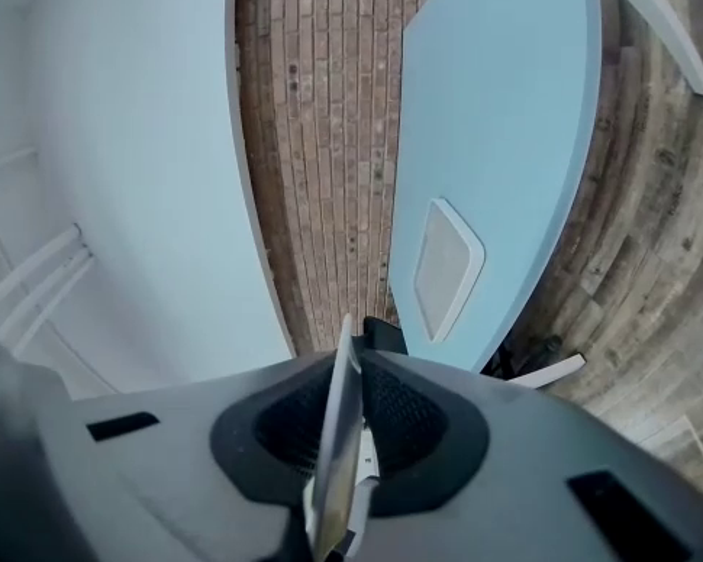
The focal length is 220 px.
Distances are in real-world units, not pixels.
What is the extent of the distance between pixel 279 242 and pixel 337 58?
93.9 centimetres

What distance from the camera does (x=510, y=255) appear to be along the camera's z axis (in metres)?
0.291

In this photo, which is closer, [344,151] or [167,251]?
[344,151]

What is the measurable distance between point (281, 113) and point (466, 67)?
0.771 metres

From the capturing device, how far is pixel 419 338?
77.4 cm

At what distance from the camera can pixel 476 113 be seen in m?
0.304

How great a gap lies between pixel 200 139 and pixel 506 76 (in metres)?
1.027

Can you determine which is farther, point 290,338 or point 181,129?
point 290,338

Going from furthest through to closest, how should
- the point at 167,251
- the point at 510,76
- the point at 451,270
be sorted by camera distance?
the point at 167,251
the point at 451,270
the point at 510,76

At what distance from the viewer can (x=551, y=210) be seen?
0.203m

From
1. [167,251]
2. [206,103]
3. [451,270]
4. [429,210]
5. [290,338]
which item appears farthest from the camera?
[290,338]

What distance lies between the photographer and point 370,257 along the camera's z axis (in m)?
1.249

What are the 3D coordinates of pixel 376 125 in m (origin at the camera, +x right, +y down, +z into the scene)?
(0.107, -0.670, 0.802)

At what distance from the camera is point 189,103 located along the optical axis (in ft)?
1.912

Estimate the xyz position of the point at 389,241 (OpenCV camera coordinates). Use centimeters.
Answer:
(20.9, -21.8, 118.3)

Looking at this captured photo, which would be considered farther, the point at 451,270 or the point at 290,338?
the point at 290,338

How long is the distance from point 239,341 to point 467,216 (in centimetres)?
165.8

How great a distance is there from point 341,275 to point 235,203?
0.717 m

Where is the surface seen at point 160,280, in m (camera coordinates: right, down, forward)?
(-1.224, 0.032, 1.158)

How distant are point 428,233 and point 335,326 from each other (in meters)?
1.225

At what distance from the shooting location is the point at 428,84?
18.26 inches

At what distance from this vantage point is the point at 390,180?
37.96 inches

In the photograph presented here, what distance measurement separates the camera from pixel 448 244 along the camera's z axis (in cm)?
44.4
